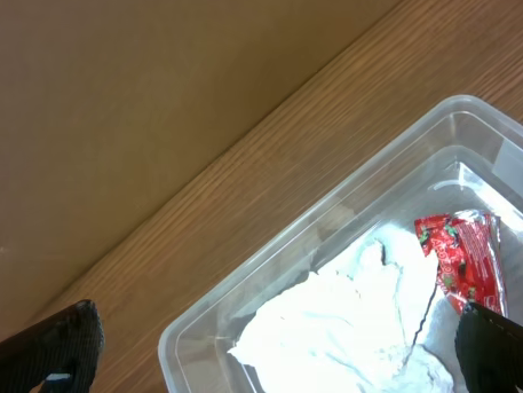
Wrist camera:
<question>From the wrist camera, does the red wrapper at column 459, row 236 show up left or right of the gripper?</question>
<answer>right</answer>
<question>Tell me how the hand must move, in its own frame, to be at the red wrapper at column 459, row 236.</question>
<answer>right: 151 mm / down: 96 mm / forward: 193 mm</answer>
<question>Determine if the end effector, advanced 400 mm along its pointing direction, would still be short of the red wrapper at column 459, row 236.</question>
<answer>no</answer>
